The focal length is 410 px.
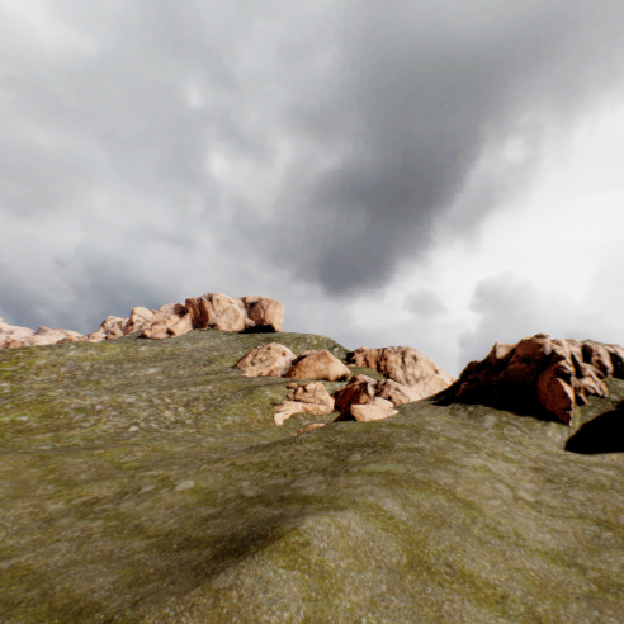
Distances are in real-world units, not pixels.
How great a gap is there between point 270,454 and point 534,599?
45.8 feet

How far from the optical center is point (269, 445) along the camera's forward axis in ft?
75.4

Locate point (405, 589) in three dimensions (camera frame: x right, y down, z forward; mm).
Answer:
(1896, 5659, 7789)

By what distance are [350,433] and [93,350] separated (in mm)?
65986

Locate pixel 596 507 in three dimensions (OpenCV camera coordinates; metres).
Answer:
(9.40, 6.54, 12.68)

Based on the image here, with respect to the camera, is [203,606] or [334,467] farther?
[334,467]

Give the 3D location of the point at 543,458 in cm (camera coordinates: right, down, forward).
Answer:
(1047, 672, 1758)

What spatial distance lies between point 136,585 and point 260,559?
274cm

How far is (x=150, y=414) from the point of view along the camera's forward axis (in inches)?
1545

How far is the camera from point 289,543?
8217 millimetres

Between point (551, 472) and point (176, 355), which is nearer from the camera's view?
point (551, 472)

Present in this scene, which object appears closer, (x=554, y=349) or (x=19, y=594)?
(x=19, y=594)

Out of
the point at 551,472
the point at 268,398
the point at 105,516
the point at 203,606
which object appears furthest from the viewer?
the point at 268,398

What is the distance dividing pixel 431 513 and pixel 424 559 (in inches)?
95.3

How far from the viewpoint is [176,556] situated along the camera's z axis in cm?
944

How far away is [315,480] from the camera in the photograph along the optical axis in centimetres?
1454

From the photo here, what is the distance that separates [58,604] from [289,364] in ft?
196

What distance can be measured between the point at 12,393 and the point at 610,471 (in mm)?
61743

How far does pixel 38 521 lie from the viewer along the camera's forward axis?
46.4ft

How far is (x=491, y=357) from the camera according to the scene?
29.6m

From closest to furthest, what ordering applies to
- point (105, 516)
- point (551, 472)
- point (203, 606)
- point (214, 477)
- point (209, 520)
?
point (203, 606) < point (209, 520) < point (105, 516) < point (551, 472) < point (214, 477)

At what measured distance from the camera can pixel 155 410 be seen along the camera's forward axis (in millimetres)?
40468

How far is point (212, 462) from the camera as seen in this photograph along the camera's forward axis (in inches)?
814
